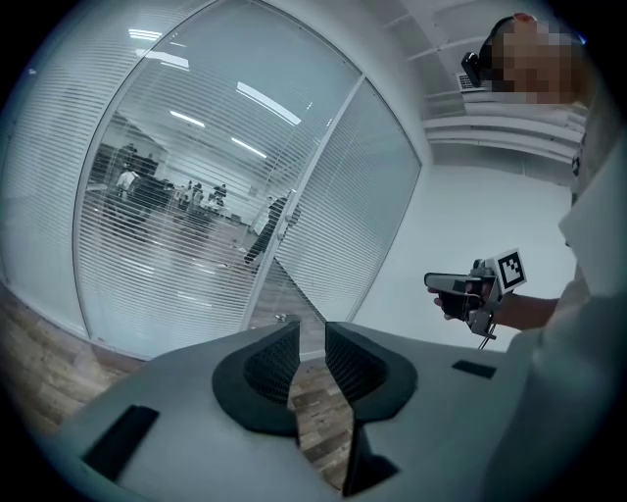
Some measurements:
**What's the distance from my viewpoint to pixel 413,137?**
1201 mm

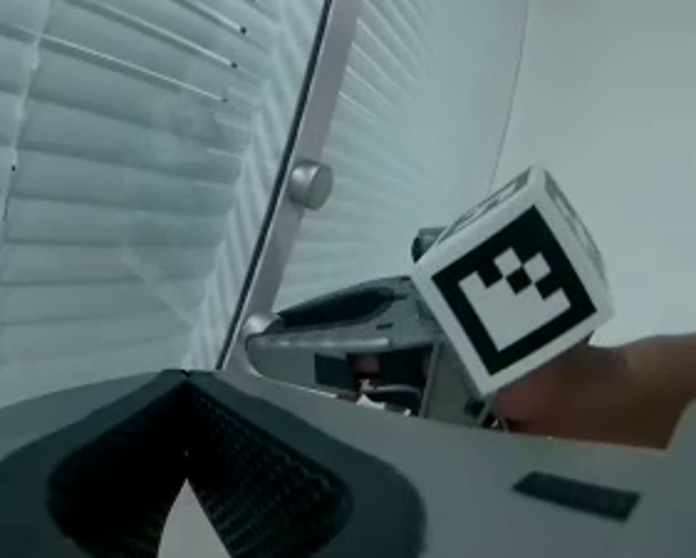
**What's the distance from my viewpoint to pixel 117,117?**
166 mm

